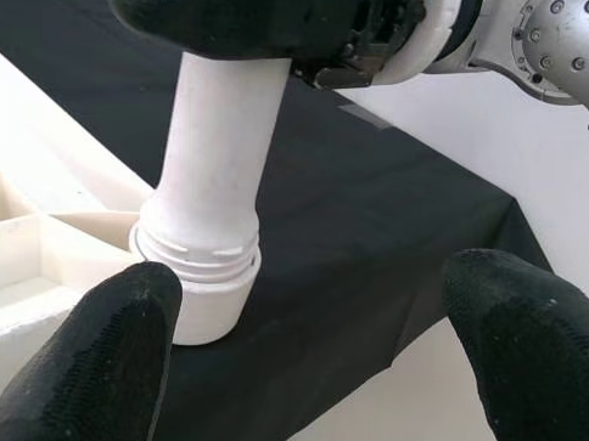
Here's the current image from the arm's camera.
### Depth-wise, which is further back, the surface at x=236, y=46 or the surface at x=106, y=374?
The surface at x=236, y=46.

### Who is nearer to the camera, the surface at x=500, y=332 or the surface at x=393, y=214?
The surface at x=500, y=332.

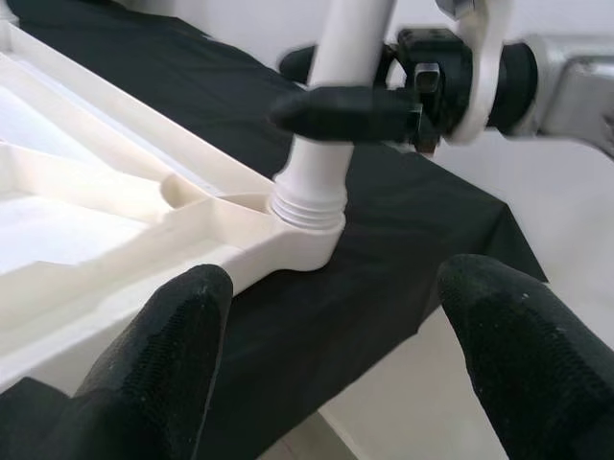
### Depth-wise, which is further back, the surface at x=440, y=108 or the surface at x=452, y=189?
The surface at x=452, y=189.

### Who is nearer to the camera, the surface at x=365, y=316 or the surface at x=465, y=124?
The surface at x=465, y=124.

